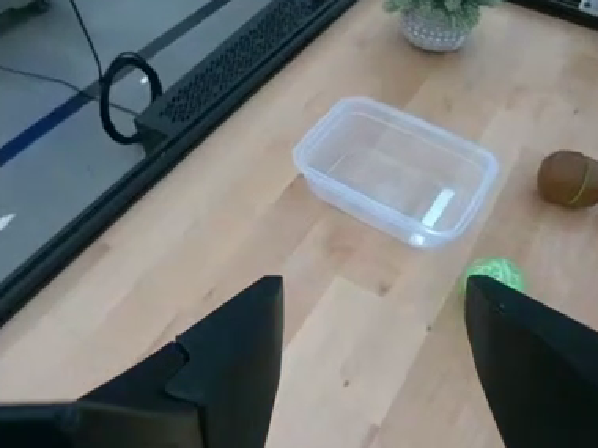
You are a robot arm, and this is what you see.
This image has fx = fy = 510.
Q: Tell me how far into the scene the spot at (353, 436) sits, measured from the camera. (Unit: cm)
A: ~37.2 centimetres
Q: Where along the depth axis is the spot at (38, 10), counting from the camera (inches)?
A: ~84.9 inches
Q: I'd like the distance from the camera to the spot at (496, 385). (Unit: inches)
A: ~3.5 inches
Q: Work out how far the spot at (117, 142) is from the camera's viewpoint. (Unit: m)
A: ~1.612 metres
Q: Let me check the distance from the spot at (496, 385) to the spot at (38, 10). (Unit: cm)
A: ~252.2 centimetres
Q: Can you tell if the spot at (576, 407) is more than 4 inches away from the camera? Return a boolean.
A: false
